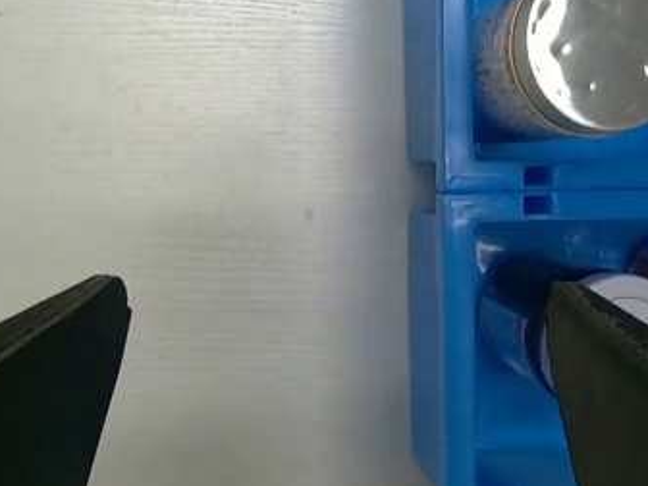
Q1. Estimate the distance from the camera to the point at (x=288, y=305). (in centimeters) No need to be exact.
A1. 38

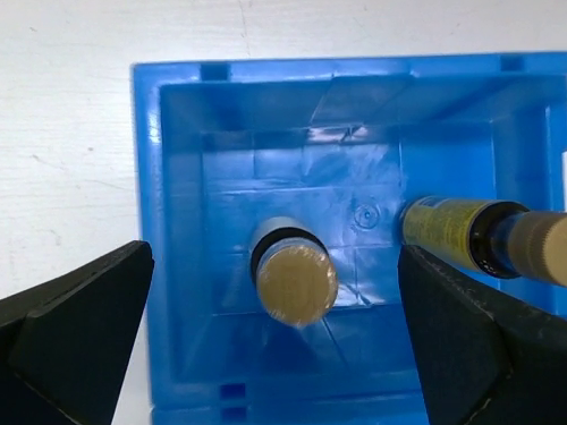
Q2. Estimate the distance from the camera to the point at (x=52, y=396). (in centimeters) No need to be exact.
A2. 9

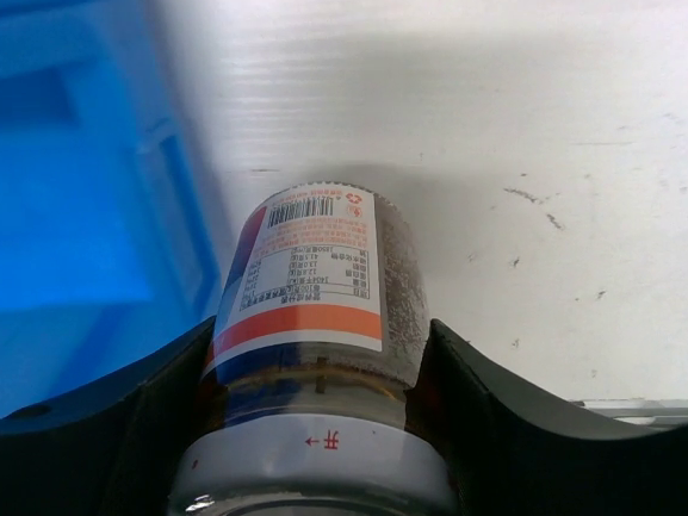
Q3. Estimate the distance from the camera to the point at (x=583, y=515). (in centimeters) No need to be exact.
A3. 5

